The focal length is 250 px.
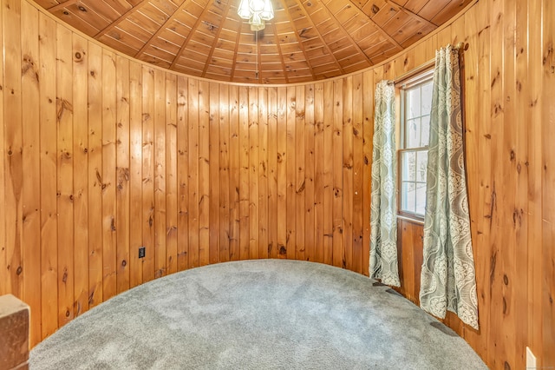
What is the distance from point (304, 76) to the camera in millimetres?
3135

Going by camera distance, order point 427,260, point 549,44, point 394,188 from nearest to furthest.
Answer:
point 549,44 → point 427,260 → point 394,188

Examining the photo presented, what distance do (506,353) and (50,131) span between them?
330cm

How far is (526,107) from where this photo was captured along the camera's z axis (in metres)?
1.30

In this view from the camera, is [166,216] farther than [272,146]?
No

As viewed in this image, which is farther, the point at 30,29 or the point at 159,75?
the point at 159,75

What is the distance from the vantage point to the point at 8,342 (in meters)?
0.46

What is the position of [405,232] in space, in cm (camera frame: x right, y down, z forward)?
(124, 46, 239)

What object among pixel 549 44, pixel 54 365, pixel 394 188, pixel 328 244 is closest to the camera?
pixel 549 44

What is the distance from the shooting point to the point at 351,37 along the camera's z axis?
2404mm

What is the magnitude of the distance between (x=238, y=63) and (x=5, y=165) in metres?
2.27

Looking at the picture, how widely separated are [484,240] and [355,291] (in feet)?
4.12

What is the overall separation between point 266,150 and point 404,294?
7.50ft

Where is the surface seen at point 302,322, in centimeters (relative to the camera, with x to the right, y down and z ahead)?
(20, 109, 196)

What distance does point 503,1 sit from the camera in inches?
56.8

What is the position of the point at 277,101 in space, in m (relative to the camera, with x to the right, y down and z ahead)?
(-0.01, -1.14, 3.35)

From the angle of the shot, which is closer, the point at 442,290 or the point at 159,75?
the point at 442,290

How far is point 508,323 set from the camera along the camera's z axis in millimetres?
1402

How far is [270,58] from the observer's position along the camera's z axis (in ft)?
9.42

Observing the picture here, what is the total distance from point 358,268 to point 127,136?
9.51 ft

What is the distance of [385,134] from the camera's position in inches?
97.3

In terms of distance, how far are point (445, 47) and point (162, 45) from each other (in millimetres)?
2497

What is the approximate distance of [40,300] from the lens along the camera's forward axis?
1.75m
